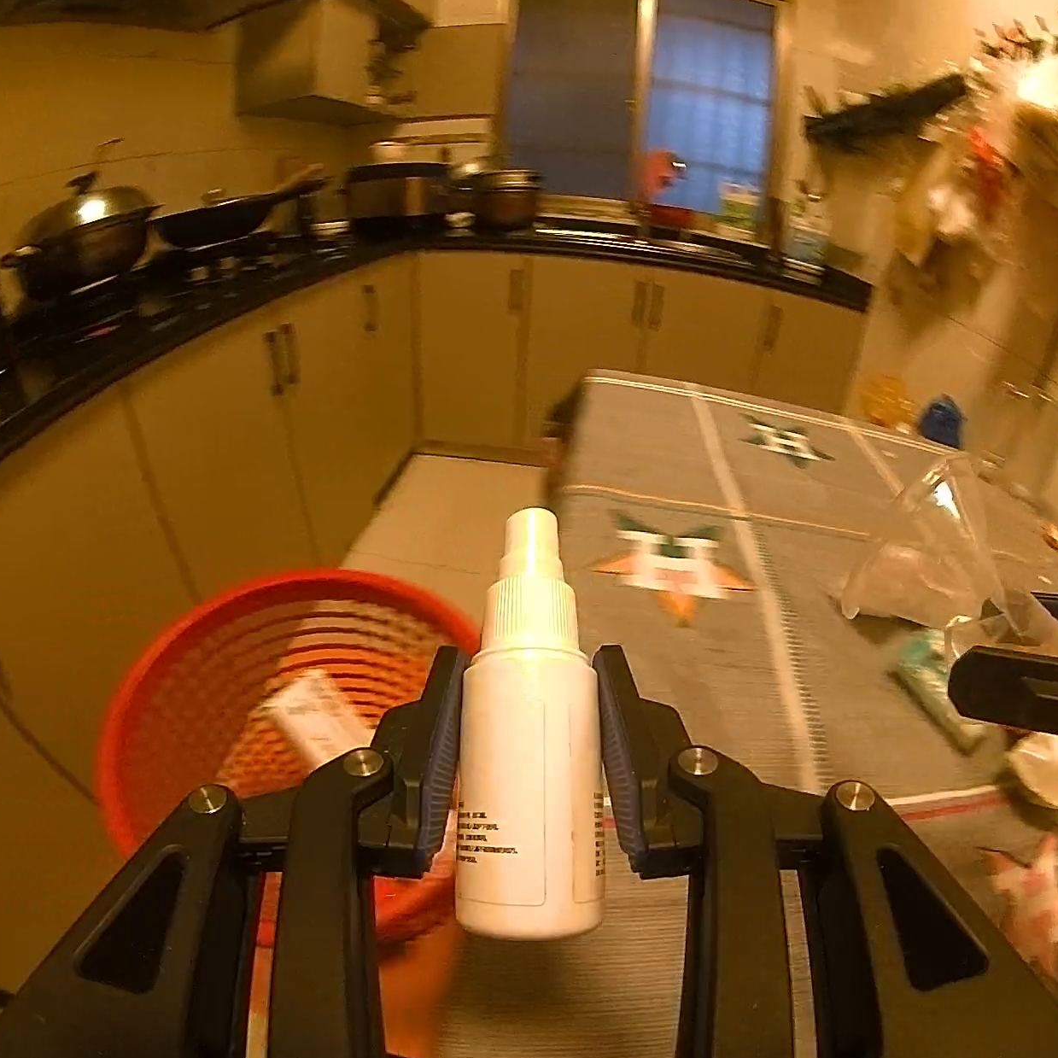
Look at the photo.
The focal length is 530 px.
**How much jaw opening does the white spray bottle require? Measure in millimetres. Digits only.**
27

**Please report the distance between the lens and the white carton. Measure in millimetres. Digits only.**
276

